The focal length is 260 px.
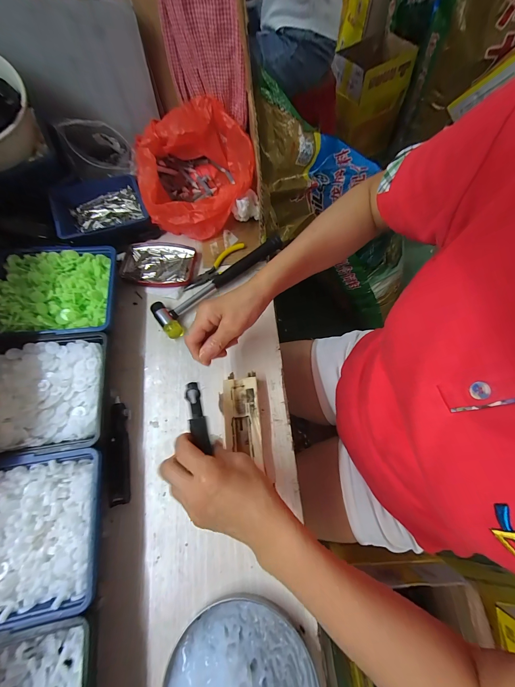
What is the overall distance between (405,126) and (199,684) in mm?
1844

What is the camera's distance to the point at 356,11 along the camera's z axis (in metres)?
1.372

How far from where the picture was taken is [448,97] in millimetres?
1134

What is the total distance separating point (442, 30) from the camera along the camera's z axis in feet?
3.362

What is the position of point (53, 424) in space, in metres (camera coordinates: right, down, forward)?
(-0.247, 0.098, 0.317)

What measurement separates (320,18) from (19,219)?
3.312ft

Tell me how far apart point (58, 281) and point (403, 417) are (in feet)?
1.551

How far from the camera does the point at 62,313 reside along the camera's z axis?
1.174ft

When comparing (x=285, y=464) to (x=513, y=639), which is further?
(x=513, y=639)

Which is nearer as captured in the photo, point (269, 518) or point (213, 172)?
point (269, 518)

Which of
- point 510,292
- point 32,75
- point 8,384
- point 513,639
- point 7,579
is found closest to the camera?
point 510,292

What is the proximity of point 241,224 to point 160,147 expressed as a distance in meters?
0.191

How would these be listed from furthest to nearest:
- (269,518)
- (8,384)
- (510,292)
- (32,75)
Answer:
1. (32,75)
2. (8,384)
3. (269,518)
4. (510,292)

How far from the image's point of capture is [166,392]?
37.0 cm

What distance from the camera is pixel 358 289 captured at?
2.952ft

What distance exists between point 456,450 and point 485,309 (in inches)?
4.20

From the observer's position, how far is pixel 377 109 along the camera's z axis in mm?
1223

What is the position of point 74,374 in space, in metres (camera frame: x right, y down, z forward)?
(-0.234, 0.040, 0.335)

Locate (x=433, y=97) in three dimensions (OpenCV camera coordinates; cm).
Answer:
(76.7, -106.9, 113.9)

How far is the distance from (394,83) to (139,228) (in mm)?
1479

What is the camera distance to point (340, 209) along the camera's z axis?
0.325 m

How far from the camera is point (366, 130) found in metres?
1.291
